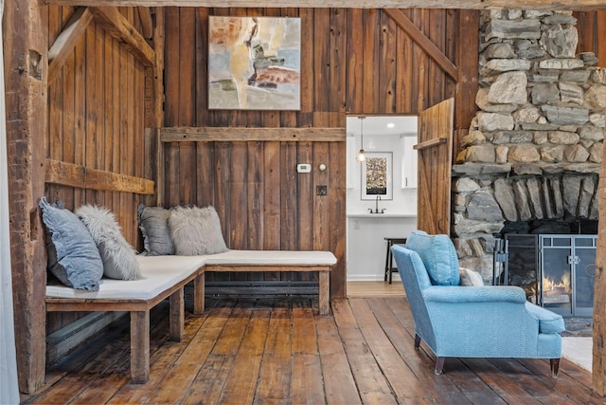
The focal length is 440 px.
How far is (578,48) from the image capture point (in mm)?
4617

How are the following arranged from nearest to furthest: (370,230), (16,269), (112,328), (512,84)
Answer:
(16,269)
(112,328)
(512,84)
(370,230)

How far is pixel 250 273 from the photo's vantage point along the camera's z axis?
15.9 ft

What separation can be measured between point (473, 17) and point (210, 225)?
3.51m

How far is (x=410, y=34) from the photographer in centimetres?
480

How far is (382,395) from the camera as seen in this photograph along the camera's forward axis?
2.37 metres

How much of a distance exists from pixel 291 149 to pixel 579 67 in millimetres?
2939

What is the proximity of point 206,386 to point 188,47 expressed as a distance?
3616mm

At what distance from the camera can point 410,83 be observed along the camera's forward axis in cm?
482

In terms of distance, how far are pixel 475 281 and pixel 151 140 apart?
11.3 feet

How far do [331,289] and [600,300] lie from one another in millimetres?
2814

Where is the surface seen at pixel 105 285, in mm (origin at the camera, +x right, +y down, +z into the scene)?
(-1139, 475, 2566)

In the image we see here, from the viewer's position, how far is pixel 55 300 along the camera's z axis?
2.50 meters

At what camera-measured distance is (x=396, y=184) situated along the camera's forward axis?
7188 mm

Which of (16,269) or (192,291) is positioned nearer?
(16,269)

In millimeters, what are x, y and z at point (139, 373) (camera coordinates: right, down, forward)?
(-917, 957, 2496)

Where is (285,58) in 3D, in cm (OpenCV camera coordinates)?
(-19, -154, 476)

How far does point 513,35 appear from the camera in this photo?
4.34m

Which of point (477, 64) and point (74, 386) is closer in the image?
point (74, 386)

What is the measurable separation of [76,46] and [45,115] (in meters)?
0.96

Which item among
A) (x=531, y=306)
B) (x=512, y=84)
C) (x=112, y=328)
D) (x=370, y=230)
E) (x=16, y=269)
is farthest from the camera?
(x=370, y=230)

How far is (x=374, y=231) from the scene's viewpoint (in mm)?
6371

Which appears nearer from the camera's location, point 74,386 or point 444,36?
point 74,386
